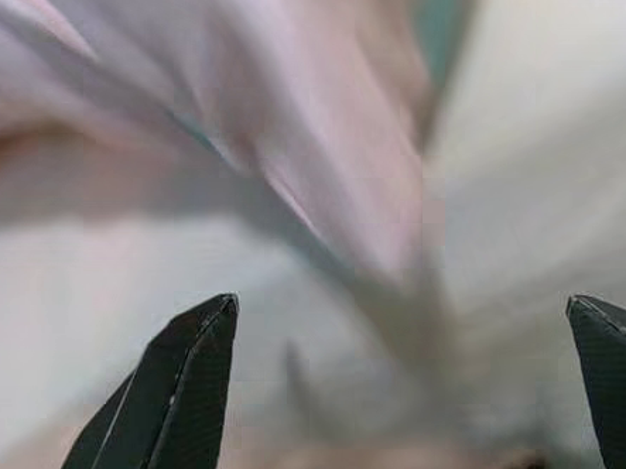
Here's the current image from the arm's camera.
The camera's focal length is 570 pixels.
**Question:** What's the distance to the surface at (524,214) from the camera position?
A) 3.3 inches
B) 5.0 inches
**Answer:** B) 5.0 inches

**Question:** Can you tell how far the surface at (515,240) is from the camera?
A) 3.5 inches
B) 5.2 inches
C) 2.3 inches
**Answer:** B) 5.2 inches

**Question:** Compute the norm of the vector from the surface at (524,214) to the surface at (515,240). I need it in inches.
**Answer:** 0.3 inches

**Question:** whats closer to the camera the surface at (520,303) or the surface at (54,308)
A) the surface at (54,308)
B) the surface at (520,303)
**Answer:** B) the surface at (520,303)

